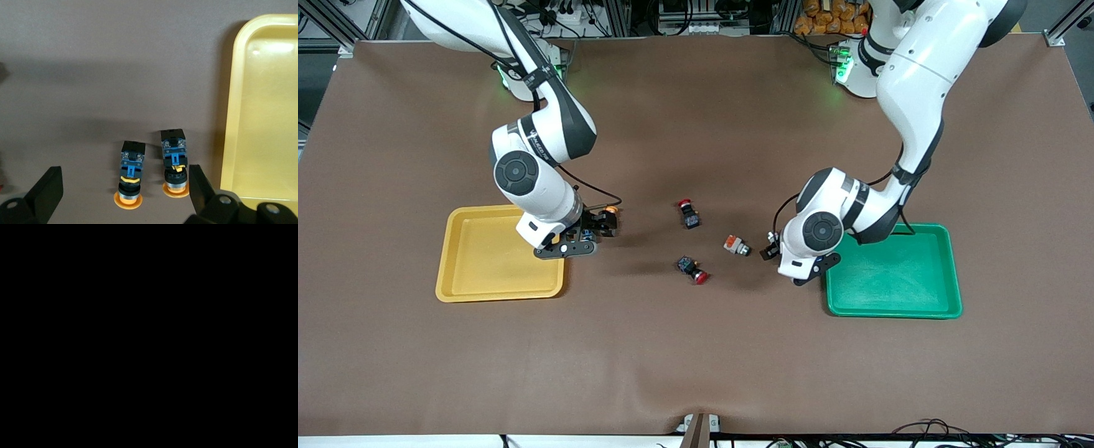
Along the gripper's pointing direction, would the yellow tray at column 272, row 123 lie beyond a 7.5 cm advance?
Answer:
yes
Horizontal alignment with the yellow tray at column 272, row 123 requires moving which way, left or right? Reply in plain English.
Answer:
Right, judging by the image.
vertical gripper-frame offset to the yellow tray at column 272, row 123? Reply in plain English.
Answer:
Roughly 0.4 cm up.
